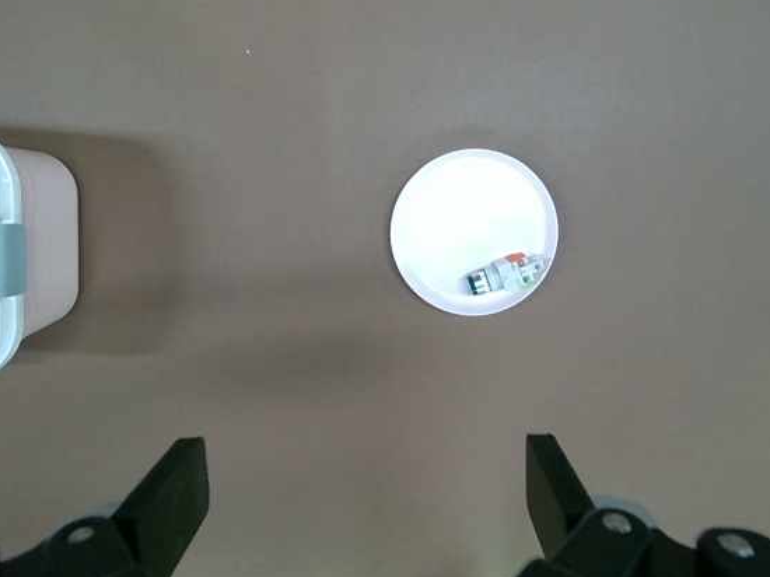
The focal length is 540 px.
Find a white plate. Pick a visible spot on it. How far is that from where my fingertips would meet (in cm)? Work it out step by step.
Where the fingertips would meet: at (366, 446), depth ≈ 16.4 cm
White plate: at (475, 207), depth ≈ 60.9 cm
Ahead = object depth - fingertip depth = 60.9 - 16.4 = 44.5 cm
Right of the fingertips ≈ 9.3 cm
Down from the fingertips ≈ -10.5 cm
Total distance = sqrt(ahead^2 + right^2 + down^2) = sqrt(44.5^2 + 9.3^2 + (-10.5)^2) = 46.7 cm
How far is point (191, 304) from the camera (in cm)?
63.8
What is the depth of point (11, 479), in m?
0.670
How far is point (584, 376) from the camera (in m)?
0.634
